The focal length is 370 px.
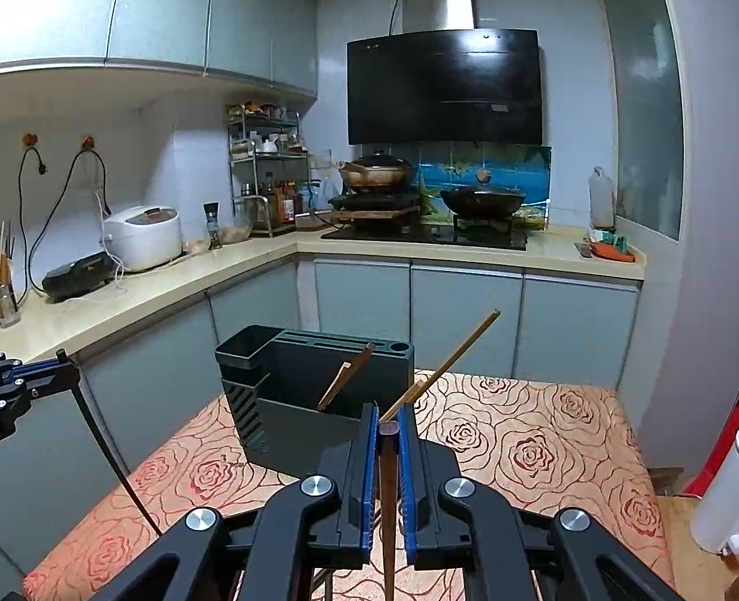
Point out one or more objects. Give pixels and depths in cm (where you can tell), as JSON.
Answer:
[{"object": "brown chopstick", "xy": [388, 544]}, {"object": "wire spice rack", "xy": [267, 173]}, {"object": "white rice cooker", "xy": [143, 237], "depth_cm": 102.7}, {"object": "black range hood", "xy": [444, 86], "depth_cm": 132.9}]

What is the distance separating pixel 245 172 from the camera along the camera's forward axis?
58.77 inches

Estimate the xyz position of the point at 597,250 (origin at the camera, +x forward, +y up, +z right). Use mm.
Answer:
(1009, 173, 724)

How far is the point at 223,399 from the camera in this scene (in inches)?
22.21

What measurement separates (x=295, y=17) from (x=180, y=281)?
140.2cm

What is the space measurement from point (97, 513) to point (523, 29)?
1854 mm

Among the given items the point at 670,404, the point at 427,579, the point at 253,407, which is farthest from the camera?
the point at 670,404

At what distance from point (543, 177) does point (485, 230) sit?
397 mm

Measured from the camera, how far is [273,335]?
0.43 metres

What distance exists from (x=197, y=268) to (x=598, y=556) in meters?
1.17

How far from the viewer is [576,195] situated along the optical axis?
53.74 inches

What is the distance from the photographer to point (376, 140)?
152.6 cm

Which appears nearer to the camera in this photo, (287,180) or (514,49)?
(514,49)

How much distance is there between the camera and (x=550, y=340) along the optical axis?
42.11 inches

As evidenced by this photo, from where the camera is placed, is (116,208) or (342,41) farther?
(342,41)

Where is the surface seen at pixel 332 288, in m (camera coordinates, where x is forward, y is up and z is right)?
(1.333, 0.044, -0.135)

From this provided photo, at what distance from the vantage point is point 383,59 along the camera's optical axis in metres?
1.38

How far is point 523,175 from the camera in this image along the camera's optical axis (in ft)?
4.71
